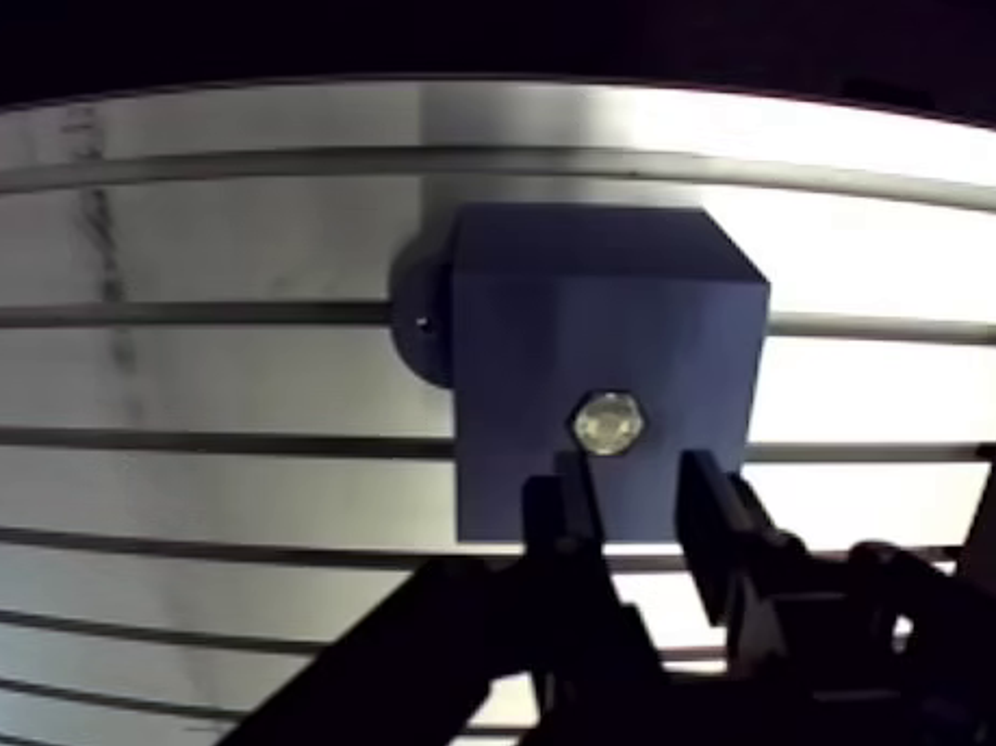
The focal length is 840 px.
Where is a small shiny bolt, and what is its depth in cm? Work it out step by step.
Pixel: (606, 423)
Edge pixels: (573, 423), (643, 423)
Size in pixels = 643 - 573 = 70 px
True size: about 1.7 cm
Distance = focal length * true size / size in pixels = 840 * 1.7 / 70 = 20.4 cm
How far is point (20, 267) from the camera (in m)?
0.26
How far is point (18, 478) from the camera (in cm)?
29.8
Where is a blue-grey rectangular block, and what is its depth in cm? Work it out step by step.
Pixel: (606, 293)
Edge pixels: (454, 374), (756, 374)
Size in pixels = 756 - 454 = 302 px
True size: about 7.3 cm
Distance = focal length * true size / size in pixels = 840 * 7.3 / 302 = 20.3 cm
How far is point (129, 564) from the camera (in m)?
0.32
